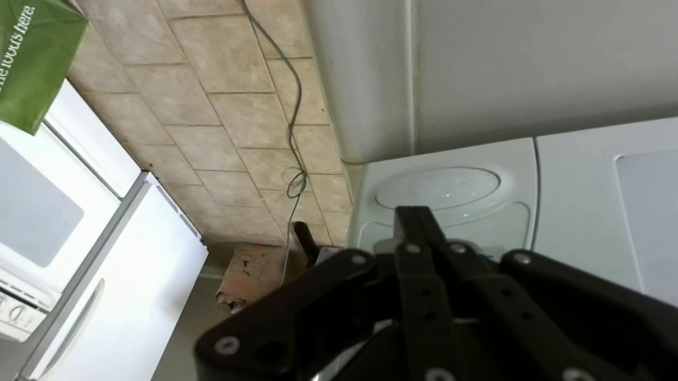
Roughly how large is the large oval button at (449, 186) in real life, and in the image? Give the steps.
Physical span ≈ 6.3 cm
Endpoints: (376, 197), (499, 180)
Span in the image = √((499 - 376)² + (197 - 180)²) = 124 px
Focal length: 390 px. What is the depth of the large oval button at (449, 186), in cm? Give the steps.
Depth = focal length × physical span / span in the image = 390 × 6.3 / 124 = 19.8 cm
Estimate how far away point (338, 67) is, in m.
0.204
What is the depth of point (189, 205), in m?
2.386
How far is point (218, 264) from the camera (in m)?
2.869
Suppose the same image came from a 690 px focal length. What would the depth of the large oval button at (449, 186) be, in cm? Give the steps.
Depth = focal length × physical span / span in the image = 690 × 6.3 / 124 = 35.1 cm
